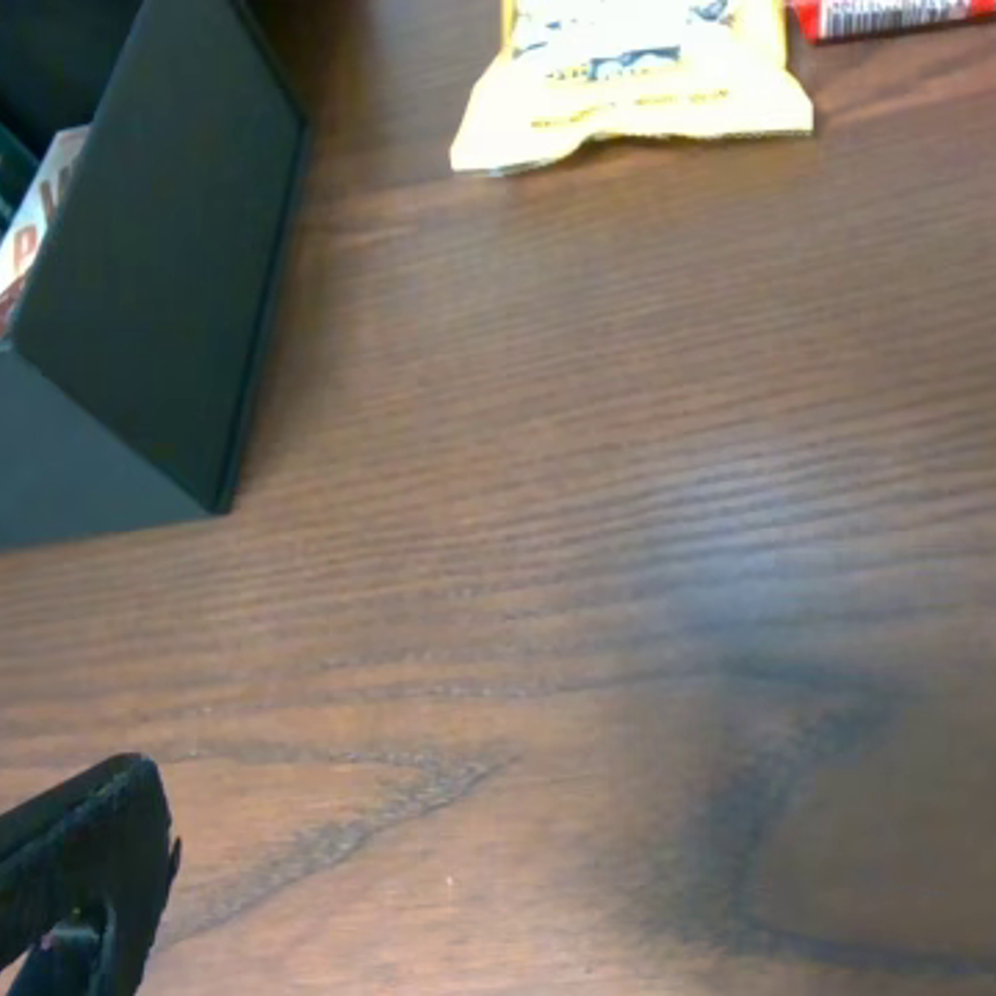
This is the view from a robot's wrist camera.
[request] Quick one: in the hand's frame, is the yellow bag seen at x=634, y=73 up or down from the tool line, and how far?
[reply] up 7.5cm
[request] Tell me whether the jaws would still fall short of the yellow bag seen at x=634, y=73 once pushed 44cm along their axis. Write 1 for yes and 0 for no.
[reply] 0
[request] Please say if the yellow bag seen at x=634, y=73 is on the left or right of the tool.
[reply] right
